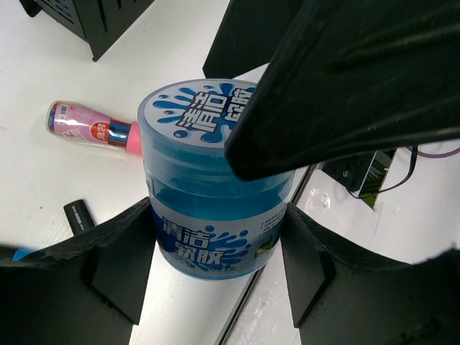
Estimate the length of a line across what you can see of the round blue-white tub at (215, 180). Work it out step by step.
Physical size ~ 8.9 cm
Edge pixels: (202, 79), (238, 276)
Apparent size = sqrt((238 - 202)**2 + (276 - 79)**2) = 200 px
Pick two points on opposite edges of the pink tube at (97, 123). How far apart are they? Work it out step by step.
Physical size ~ 4.1 cm
Edge pixels: (92, 144), (100, 112)
Apparent size = sqrt((100 - 92)**2 + (144 - 112)**2) = 33 px
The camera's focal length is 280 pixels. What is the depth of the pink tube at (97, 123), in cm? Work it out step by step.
Distance from the camera = focal length * physical size / apparent size = 280 * 4.1 / 33 = 34.8 cm
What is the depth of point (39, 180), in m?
0.349
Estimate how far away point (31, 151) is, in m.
0.353
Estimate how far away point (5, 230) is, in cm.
33.0
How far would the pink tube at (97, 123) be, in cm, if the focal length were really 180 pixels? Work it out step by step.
Distance from the camera = focal length * physical size / apparent size = 180 * 4.1 / 33 = 22.4 cm
